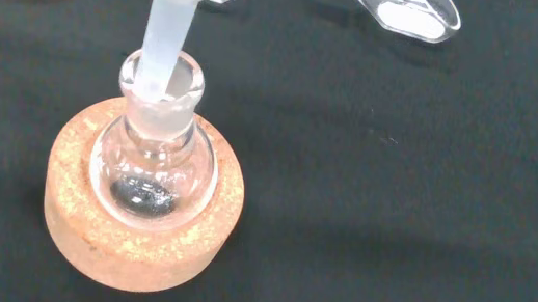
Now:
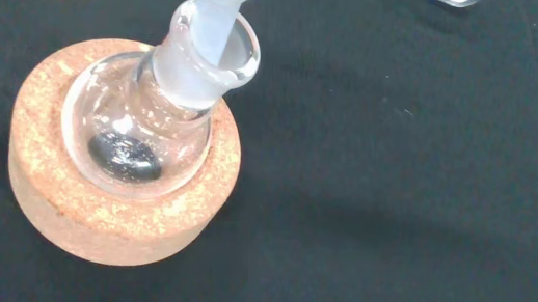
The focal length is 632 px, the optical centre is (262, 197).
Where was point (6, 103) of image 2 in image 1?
[40, 157]
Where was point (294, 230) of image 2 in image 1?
[296, 252]
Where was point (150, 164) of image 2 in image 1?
[166, 201]
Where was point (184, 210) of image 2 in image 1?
[197, 238]
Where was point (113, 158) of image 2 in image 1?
[134, 198]
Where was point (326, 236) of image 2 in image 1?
[325, 255]
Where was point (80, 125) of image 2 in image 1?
[104, 171]
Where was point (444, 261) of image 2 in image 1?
[434, 272]
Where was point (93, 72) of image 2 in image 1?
[114, 125]
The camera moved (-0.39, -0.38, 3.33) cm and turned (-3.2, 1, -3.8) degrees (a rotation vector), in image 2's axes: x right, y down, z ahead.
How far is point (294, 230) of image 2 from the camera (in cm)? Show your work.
Same point in image 1: (296, 252)
Lens distortion: small
Without the rotation = (296, 252) rotated by (3.2, -1, 3.8) degrees = (282, 218)
Disparity in x = 282 - 294 = -12 px
Pixels from centre = 282 - 262 = 20 px
Depth = (focal length · move right - pixels from centre · move ahead) / disparity = (632 · (-0.39) - 20 · 3.33) / (-12) = (-246.48 - 66.6) / (-12) = -313.08 / (-12) = 26.1 cm
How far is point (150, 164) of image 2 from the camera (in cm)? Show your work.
Same point in image 1: (166, 201)
Lens distortion: small
Without the rotation = (166, 201) rotated by (3.2, -1, 3.8) degrees = (156, 159)
Disparity in x = 156 - 150 = 6 px, too small to triangulate
Depth by eye ≈ 20.9 cm
